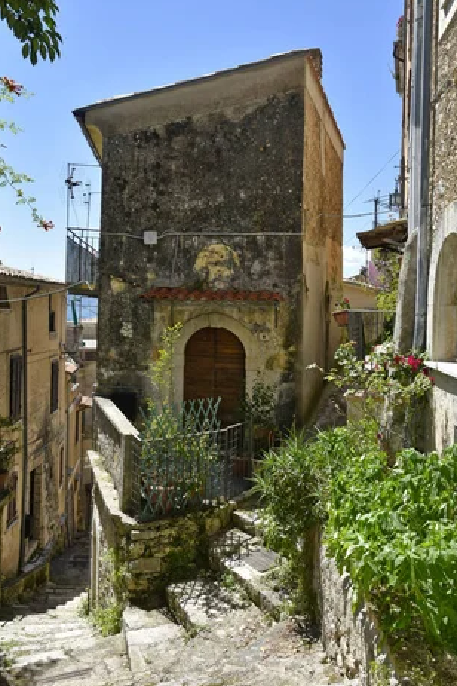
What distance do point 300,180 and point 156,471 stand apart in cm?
580

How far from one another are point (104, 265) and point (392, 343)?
603 centimetres

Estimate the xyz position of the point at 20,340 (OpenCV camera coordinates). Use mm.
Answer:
(-4628, -65, 13421)

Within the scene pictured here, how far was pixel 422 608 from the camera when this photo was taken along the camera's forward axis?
303 centimetres

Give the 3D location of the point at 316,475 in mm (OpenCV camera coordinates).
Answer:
(811, 1212, 5528)

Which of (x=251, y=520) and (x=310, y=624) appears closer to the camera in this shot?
(x=310, y=624)

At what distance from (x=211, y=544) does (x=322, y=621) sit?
90.2 inches

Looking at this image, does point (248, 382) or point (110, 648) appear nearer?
point (110, 648)

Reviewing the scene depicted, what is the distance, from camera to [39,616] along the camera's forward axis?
9862 millimetres

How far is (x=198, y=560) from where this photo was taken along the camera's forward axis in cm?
716

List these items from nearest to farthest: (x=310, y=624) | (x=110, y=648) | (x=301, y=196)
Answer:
1. (x=310, y=624)
2. (x=110, y=648)
3. (x=301, y=196)

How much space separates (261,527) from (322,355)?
7.42m

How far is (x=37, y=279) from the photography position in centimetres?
1288

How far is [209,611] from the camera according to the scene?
243 inches

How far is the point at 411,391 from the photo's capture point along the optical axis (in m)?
5.70

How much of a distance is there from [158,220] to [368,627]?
26.9ft

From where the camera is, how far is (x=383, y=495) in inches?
148

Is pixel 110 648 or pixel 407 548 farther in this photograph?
pixel 110 648

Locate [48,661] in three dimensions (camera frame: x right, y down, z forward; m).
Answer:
(-1.82, 3.20, 6.27)

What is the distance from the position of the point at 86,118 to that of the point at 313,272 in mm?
5210

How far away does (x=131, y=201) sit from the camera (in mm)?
10697

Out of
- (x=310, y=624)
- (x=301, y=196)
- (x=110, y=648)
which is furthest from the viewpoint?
(x=301, y=196)

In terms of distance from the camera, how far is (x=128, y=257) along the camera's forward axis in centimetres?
1075
